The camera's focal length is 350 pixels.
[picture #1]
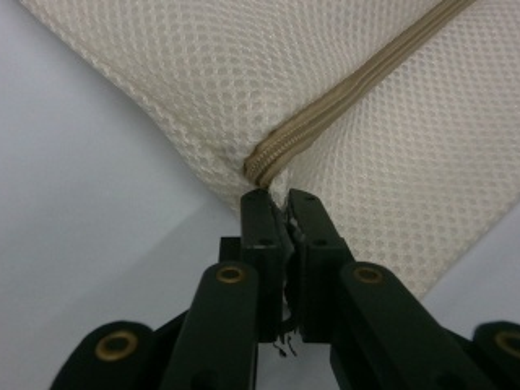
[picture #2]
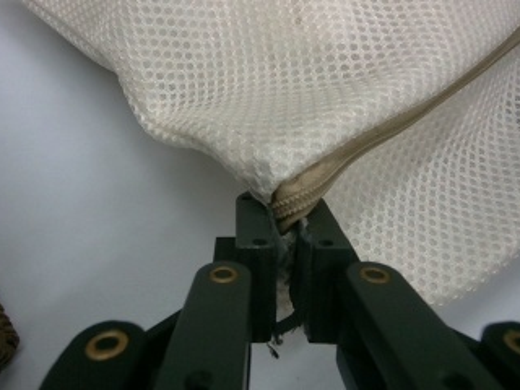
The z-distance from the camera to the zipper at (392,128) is 11.1 centimetres.
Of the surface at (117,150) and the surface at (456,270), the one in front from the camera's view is the surface at (456,270).
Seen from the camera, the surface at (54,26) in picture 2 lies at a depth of 16.0 centimetres.
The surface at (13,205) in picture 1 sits 13.4 centimetres from the camera.
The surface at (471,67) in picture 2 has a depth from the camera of 14.3 centimetres.
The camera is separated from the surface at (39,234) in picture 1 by 13.3 centimetres.
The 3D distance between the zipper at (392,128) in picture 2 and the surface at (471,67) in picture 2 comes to 6.1 centimetres.
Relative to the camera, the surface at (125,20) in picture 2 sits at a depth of 13.7 centimetres.
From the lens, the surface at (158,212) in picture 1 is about 14.2 centimetres away.
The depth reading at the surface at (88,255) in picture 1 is 13.3 centimetres.
